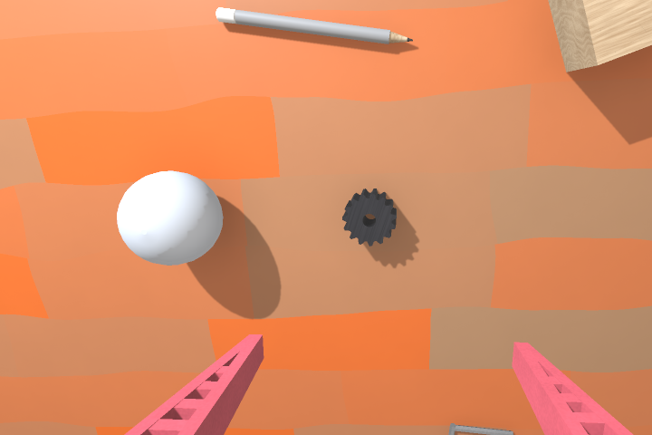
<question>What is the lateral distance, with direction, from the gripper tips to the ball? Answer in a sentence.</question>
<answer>I need to move sideways to line up with the ball, and the move is 139 mm left.</answer>
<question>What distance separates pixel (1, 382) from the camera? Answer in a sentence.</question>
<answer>The camera is separated from pixel (1, 382) by 374 mm.</answer>
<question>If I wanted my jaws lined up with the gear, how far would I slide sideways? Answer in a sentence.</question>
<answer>To line the gripper up with the gear, it needs to move 16 mm left.</answer>
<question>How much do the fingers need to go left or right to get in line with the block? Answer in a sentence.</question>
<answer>The lateral move that lines the hand up with the block is 131 mm right.</answer>
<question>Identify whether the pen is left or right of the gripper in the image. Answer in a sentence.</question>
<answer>The pen is positioned to the gripper's left.</answer>
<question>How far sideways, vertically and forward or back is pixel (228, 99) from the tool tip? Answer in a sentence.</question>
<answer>Expressed in the hand's own frame, the displacement to pixel (228, 99) is 119 mm left, 95 mm up and 179 mm forward.</answer>
